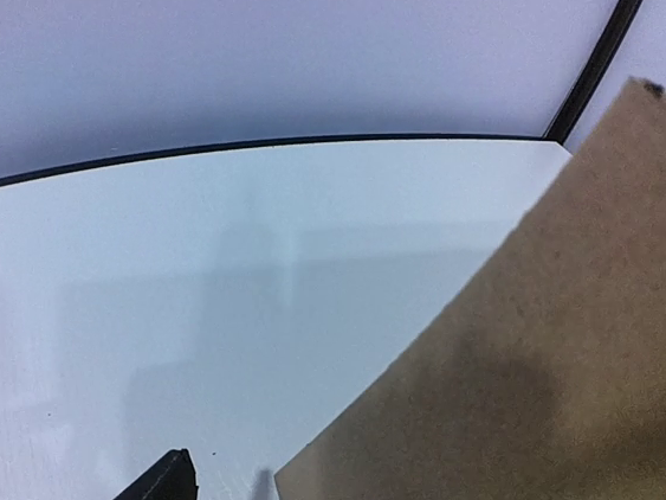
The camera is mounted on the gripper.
Q1. The surface at <343, 161> nearer to the lens than the surface at <47, 402>?
A1. No.

Q2. Would you say the surface at <125, 123> or the surface at <213, 241> is farther from the camera? Use a full sentence.
A2. In terms of distance to the camera, between the surface at <125, 123> and the surface at <213, 241> the larger belongs to the surface at <125, 123>.

Q3. Quick one: depth of the surface at <140, 380>? Give it in cm. Use a full sentence.
A3. The camera sees the surface at <140, 380> at a depth of 17.3 cm.

